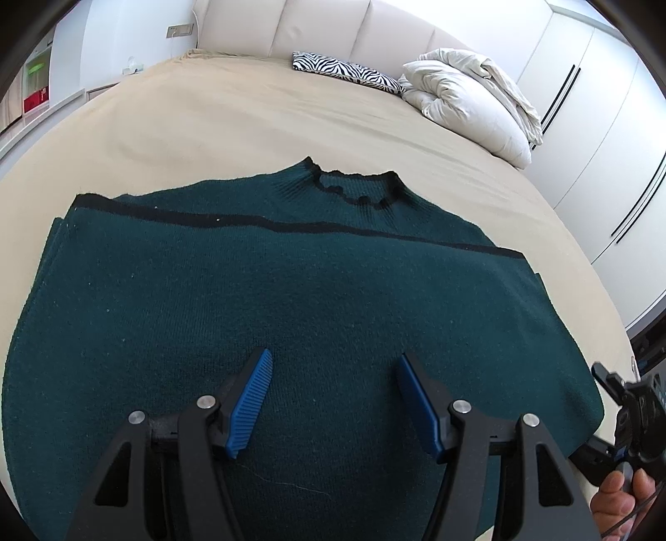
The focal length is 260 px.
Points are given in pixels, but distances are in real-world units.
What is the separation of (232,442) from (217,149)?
275 mm

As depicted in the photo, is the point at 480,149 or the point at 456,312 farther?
the point at 480,149

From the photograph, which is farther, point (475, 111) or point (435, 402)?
point (475, 111)

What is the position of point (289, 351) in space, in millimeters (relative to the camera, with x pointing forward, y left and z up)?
(118, 19, -29)

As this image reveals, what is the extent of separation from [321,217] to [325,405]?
0.428 ft

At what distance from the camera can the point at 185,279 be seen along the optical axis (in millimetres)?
121

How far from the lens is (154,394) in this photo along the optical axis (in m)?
0.086

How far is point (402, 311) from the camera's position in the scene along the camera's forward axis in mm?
143

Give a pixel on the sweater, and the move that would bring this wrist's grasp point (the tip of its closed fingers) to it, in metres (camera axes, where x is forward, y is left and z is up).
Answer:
[291,300], offset (0.003, 0.020, 0.029)

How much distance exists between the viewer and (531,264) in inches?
11.65

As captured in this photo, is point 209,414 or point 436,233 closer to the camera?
point 209,414

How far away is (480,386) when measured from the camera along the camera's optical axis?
123mm

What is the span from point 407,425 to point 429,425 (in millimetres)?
44

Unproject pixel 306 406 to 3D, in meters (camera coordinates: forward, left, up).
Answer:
(0.104, 0.010, -0.052)

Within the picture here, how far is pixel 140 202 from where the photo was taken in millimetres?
143

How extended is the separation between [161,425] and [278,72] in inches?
41.83

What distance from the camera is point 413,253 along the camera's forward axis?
175 mm

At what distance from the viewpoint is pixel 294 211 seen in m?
0.180
